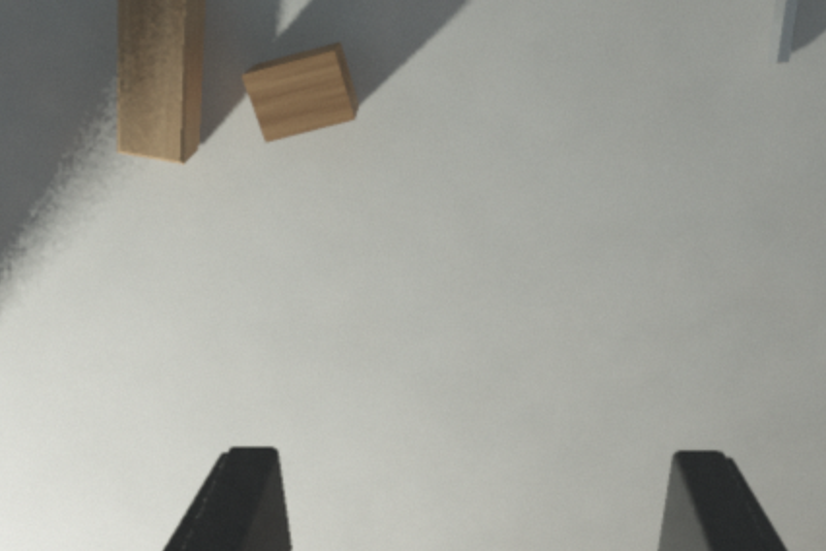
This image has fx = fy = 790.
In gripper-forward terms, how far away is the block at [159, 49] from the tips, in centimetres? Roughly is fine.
18 cm
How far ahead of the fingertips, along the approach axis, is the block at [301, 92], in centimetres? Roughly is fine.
18 cm
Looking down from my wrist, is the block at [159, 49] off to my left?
yes
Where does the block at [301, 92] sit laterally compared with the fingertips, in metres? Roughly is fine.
left 0.06 m
